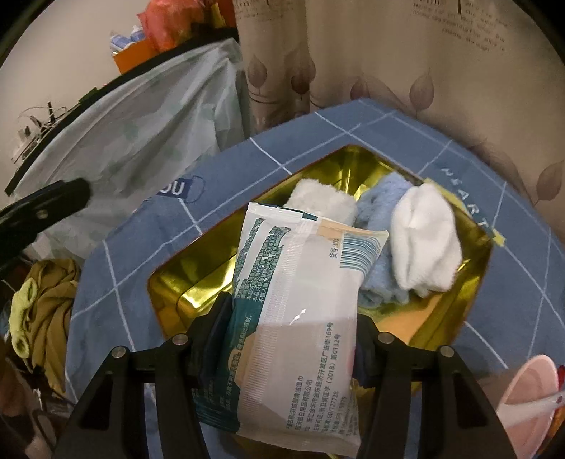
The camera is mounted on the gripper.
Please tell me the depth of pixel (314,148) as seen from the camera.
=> Around 28.4 cm
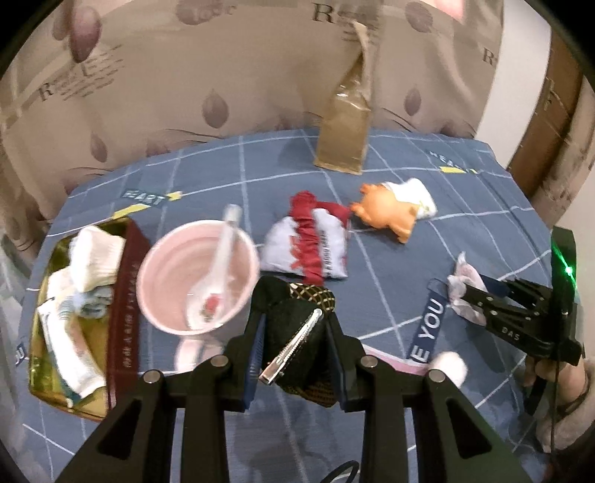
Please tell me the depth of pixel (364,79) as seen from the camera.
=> Around 21.0 cm
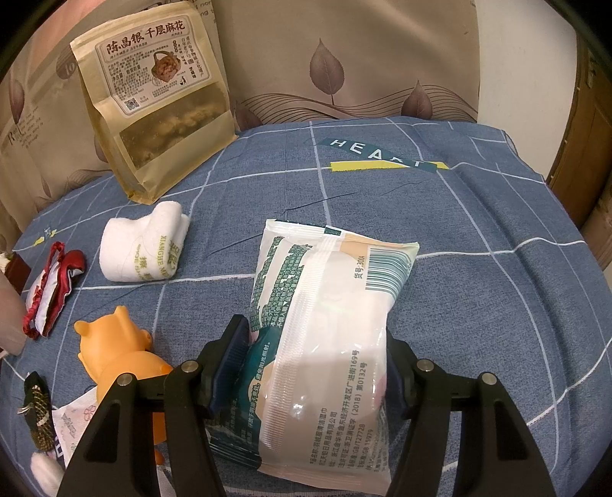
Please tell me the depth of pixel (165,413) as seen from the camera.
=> Around 4.9 cm
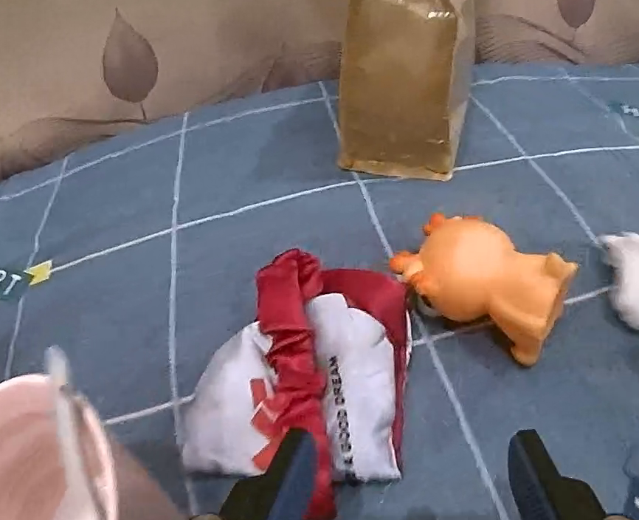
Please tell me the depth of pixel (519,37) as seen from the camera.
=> Around 40.0 cm
